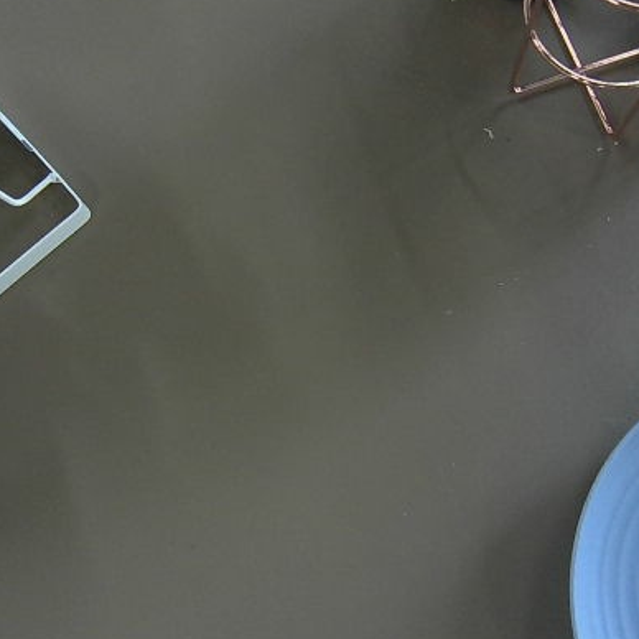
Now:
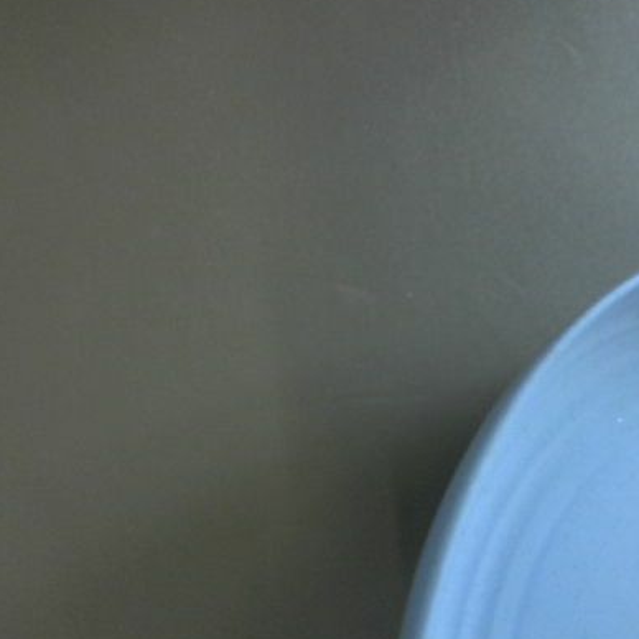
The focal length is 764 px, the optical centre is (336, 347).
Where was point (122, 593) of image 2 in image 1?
[540, 587]
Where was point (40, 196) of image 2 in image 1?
[462, 408]
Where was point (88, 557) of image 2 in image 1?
[520, 571]
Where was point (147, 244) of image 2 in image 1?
[513, 419]
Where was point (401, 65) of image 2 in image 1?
[612, 304]
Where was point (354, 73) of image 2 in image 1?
[590, 314]
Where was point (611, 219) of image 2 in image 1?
out of view
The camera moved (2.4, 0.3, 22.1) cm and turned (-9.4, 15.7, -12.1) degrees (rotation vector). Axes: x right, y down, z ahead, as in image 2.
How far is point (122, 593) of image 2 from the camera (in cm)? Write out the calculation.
Match in image 1: (540, 587)
Lens distortion: small
With the camera's turn undone = (540, 587) rotated by (9.4, -15.7, 12.1) degrees = (285, 464)
Parallax in x = 285 - 122 = 163 px
Pixels from centre = 285 - 336 = -51 px
Depth = (focal length × move right - pixels from centre × move ahead) / parallax = (764 × 2.4 - (-51) × 22.1) / 163 = (1833.6 - (-1127.1)) / 163 = 2960.7 / 163 = 18.2 cm
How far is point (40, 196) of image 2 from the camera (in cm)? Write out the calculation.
Match in image 1: (462, 408)
Lens distortion: small
With the camera's turn undone = (462, 408) rotated by (9.4, -15.7, 12.1) degrees = (250, 285)
Parallax in x = 250 - 40 = 210 px
Pixels from centre = 250 - 336 = -86 px
Depth = (focal length × move right - pixels from centre × move ahead) / parallax = (764 × 2.4 - (-86) × 22.1) / 210 = (1833.6 - (-1900.6)) / 210 = 3734.2 / 210 = 17.8 cm
